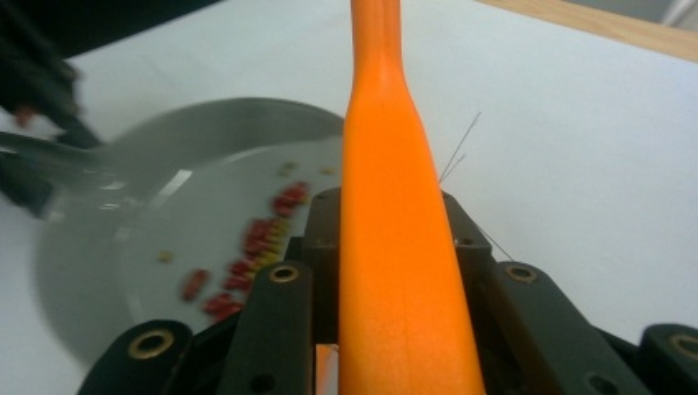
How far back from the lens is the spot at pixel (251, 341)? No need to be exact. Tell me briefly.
The camera is 5 cm from the spot at pixel (251, 341).
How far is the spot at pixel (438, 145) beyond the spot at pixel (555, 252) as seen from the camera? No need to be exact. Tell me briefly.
The gap is 6 cm.
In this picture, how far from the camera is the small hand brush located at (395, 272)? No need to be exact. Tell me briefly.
Its depth is about 7 cm.
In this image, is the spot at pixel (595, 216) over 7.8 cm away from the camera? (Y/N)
Y.
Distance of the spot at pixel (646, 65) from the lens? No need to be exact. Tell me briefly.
Depth: 28 cm.
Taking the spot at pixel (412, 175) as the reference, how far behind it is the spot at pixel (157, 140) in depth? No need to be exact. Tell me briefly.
Close to 14 cm.
